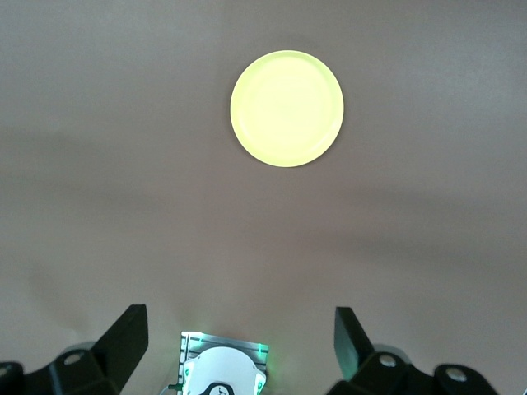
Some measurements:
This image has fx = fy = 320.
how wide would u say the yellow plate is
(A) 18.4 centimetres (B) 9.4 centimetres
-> A
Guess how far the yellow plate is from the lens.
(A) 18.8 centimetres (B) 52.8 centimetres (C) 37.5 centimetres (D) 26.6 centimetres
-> B
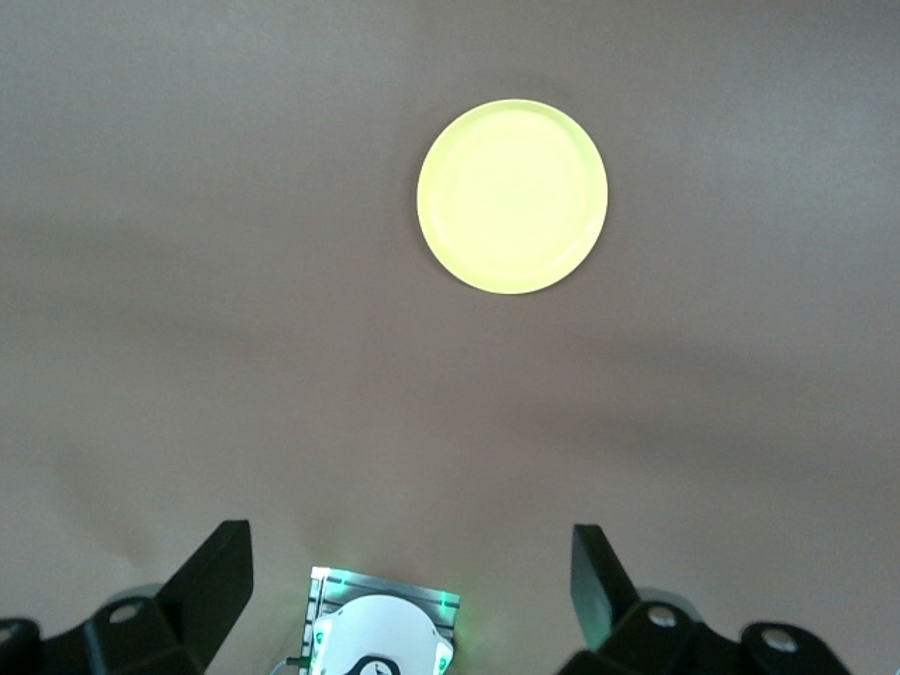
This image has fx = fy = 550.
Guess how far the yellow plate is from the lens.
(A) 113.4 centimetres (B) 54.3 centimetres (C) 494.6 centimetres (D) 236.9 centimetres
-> B
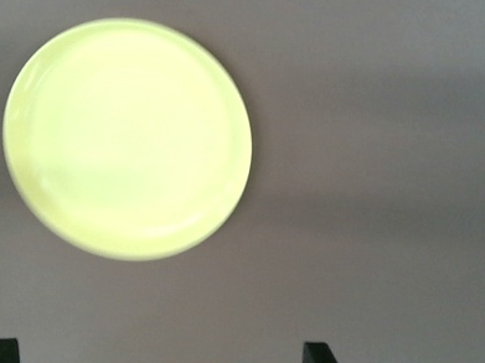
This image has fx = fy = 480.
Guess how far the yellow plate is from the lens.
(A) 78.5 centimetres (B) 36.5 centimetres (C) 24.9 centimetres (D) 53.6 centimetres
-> B
